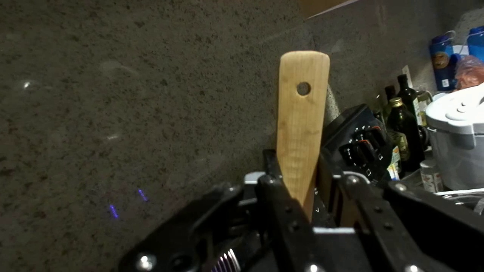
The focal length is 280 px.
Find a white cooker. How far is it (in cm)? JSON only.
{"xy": [459, 151], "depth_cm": 66.0}
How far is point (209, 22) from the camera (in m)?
0.513
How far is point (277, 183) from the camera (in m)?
0.125
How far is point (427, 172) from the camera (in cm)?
74.8
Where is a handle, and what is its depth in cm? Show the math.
Pixel: (300, 124)
Opposite edges: (277, 132), (321, 135)
Size in pixels = √((321 - 277)² + (135 - 132)²) = 44 px
Actual size ≈ 2.5 cm
Distance = focal length × actual size / size in pixels = 280 × 2.5 / 44 = 15.9 cm
